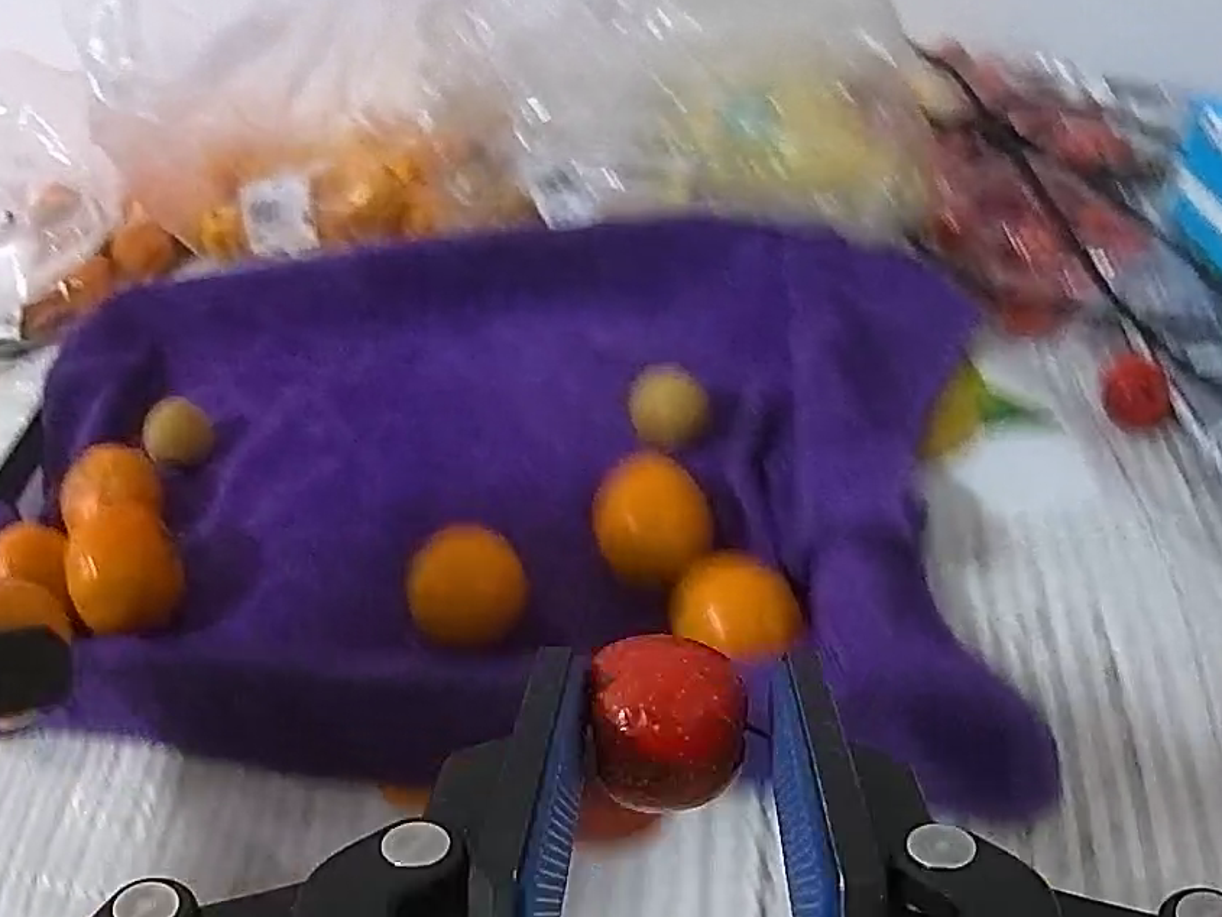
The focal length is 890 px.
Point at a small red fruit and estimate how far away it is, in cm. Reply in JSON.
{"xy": [664, 696], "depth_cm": 11.2}
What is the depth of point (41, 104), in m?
0.31
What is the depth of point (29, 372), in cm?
40.0
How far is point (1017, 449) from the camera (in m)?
0.28
